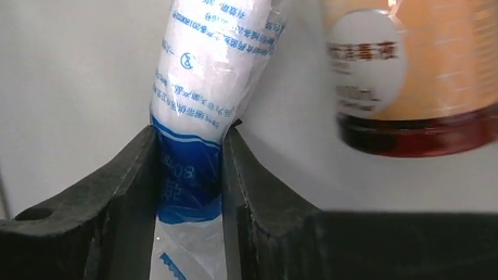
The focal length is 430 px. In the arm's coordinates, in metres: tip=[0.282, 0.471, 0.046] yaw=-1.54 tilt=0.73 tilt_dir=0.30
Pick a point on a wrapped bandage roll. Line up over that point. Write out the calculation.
Wrapped bandage roll: pixel (214, 32)
Where the gripper would land: (191, 136)
Offset right in the picture ≈ 0.013 m
Offset up in the picture ≈ 0.038 m
Picture right, in the arm's axes = (cos(yaw), sin(yaw)) = (cos(-1.54), sin(-1.54)) = (0.031, -1.000)
Picture up, in the arm's axes = (-sin(yaw), cos(yaw)) = (1.000, 0.031)
Move = offset right × picture right + offset up × picture up = 0.013 × (0.031, -1.000) + 0.038 × (1.000, 0.031) = (0.038, -0.012) m
Target = tip + move = (0.282, 0.471) + (0.038, -0.012) = (0.320, 0.459) m
Distance to move = √(0.038² + (-0.012)²) = 0.040 m
Lined up before moving (within 0.02 m)? 0.040 ≥ 0.02, so no
